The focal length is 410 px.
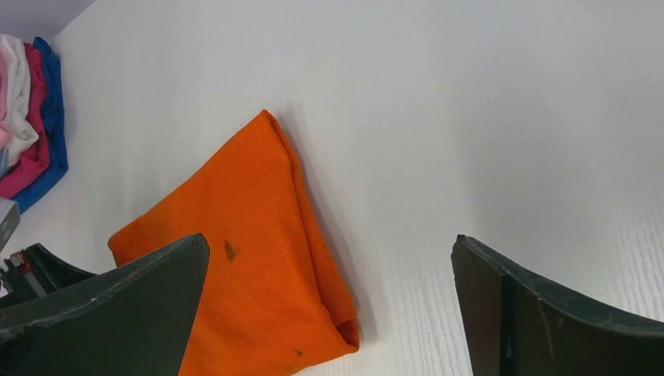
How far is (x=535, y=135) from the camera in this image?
0.246m

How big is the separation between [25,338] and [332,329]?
0.777ft

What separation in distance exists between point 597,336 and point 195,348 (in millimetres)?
357

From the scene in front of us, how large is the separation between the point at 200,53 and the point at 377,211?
27.2 cm

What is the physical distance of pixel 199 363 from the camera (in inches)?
13.79

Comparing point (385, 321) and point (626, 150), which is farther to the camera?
point (385, 321)

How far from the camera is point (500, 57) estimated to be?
0.265 meters

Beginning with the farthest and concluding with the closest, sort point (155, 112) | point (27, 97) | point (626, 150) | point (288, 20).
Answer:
point (27, 97) → point (155, 112) → point (288, 20) → point (626, 150)

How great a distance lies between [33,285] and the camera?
325 millimetres

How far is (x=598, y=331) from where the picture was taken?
0.201 ft

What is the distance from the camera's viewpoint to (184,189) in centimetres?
40.2

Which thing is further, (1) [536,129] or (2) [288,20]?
(2) [288,20]

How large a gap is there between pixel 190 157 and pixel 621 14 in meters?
0.371

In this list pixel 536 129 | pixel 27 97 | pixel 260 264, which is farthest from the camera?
pixel 27 97

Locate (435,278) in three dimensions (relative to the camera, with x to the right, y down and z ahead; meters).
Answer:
(0.069, 0.060, 0.267)

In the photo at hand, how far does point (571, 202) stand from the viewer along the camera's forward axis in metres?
0.230

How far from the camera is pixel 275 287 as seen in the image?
1.059 ft

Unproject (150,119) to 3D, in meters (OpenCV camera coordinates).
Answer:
(-0.207, -0.078, 0.470)

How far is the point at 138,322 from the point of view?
0.101 metres

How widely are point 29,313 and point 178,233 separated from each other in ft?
1.109

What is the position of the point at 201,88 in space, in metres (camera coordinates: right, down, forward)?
(-0.135, -0.103, 0.428)

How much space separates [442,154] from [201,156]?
9.66 inches
